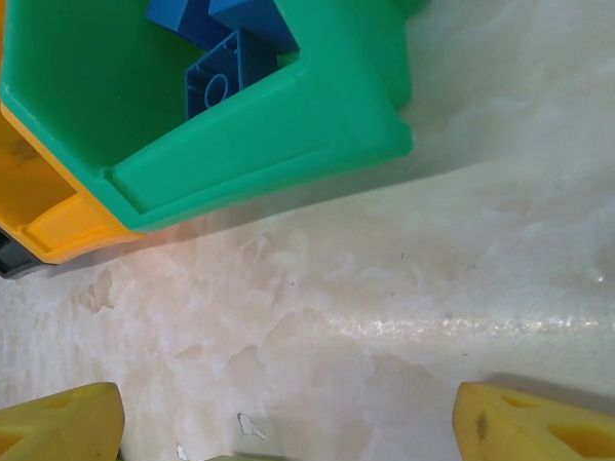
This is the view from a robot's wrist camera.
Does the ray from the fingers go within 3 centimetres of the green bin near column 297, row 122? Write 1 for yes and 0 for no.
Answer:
0
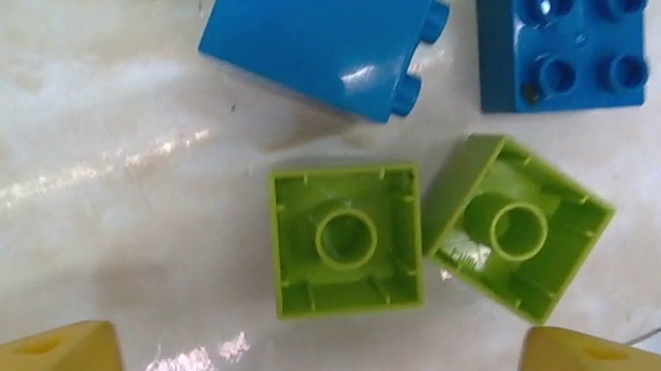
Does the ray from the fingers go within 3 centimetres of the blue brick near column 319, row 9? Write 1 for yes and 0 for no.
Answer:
0
